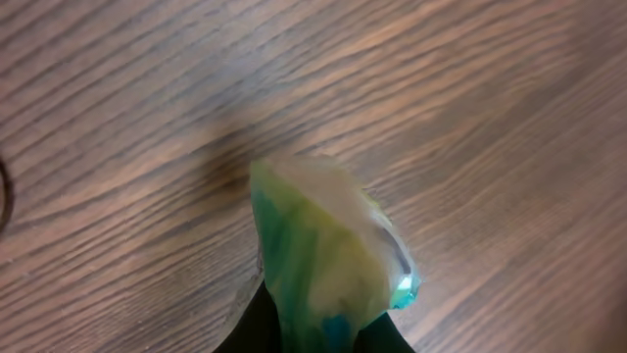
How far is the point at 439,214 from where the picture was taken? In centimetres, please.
around 18.7 cm

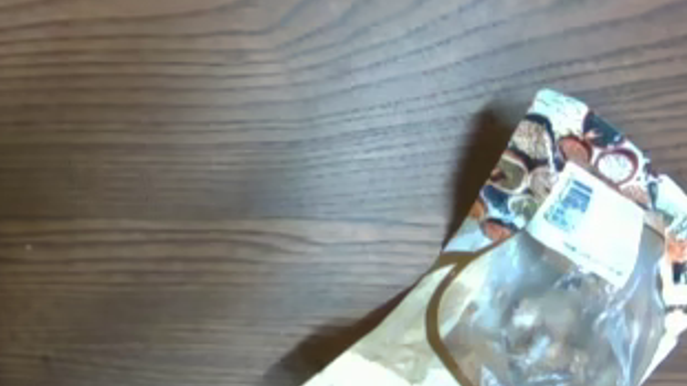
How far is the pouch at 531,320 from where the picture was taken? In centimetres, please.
around 36.5 cm

